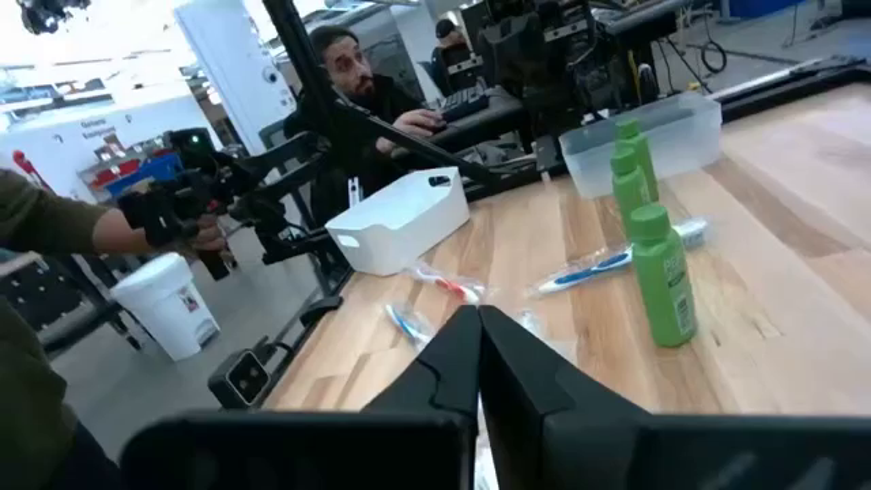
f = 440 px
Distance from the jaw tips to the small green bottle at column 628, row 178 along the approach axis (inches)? Approximately 10.9 in.
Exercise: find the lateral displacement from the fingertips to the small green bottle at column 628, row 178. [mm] Right: 152 mm.
